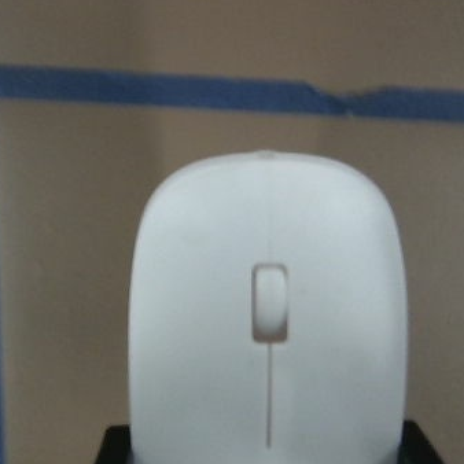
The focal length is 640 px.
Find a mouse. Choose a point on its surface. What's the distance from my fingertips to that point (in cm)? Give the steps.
Where the fingertips would meet: at (259, 455), depth: about 16.0 cm
Mouse: at (269, 313), depth: about 13.4 cm
Forward = object depth - fingertip depth = 13.4 - 16.0 = -2.6 cm
Right of the fingertips: about 0.0 cm
Down from the fingertips: about -3.9 cm
Straight-line distance = sqrt(forward^2 + right^2 + down^2) = sqrt((-2.6)^2 + 0.0^2 + (-3.9)^2) = 4.7 cm
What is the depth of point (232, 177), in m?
0.134
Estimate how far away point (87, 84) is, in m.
0.195
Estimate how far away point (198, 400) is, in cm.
13.7
